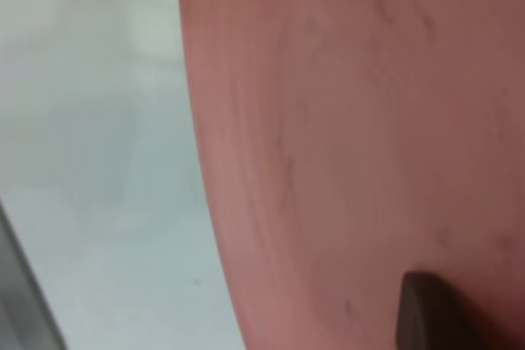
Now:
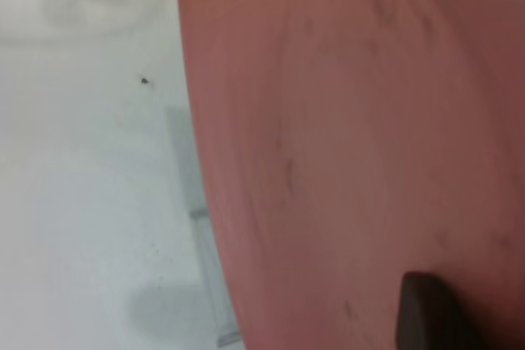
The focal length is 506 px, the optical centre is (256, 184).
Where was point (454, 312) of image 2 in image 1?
on the gripper
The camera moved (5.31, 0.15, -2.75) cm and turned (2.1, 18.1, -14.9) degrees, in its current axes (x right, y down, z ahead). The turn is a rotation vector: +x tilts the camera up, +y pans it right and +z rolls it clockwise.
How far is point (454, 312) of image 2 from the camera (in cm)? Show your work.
Same point in image 1: it moves with the camera, so can't triangulate
Depth ≈ 10.3 cm
